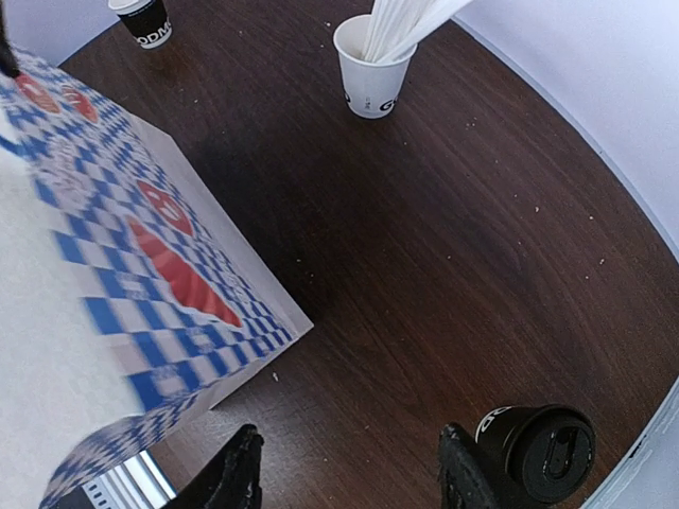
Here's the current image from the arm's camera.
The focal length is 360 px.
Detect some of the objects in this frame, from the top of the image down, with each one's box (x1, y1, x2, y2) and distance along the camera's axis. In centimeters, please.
- white paper cup: [333, 15, 417, 119], 37.2 cm
- black coffee cup: [476, 405, 595, 505], 21.3 cm

